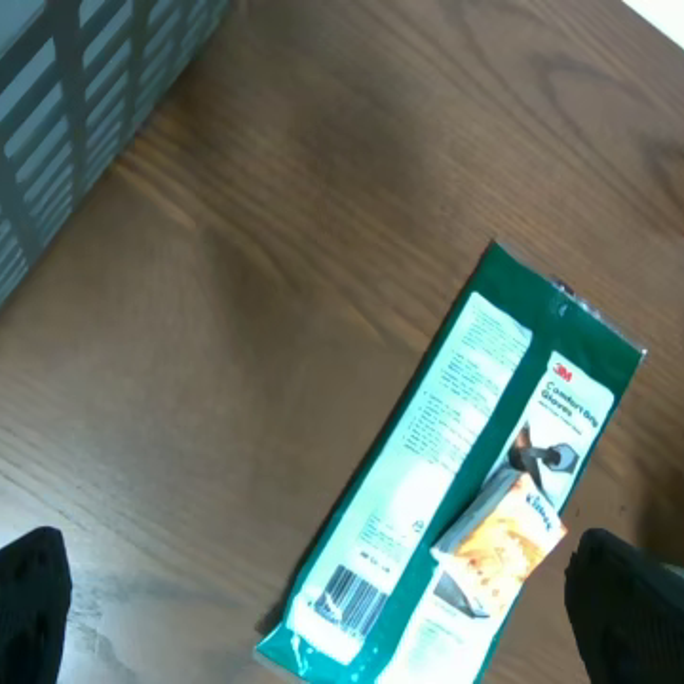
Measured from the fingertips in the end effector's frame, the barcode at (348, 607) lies 0.6 in to the right, 8.8 in down and 7.3 in forward.
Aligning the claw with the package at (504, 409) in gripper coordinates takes 4.7 in to the right and 5.7 in down.
